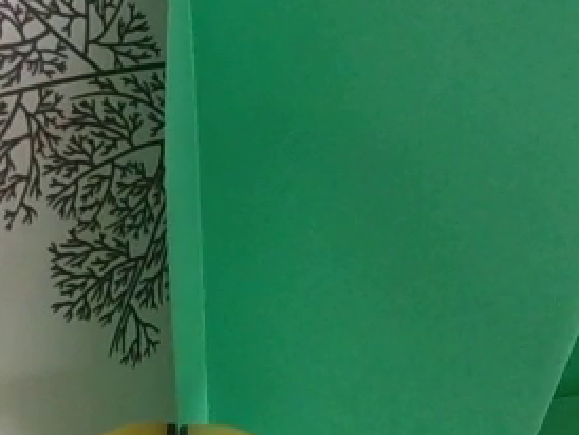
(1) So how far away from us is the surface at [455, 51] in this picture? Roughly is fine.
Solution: 0.11 m
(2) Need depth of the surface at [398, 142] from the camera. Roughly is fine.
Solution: 0.11 m
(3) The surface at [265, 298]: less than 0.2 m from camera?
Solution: yep
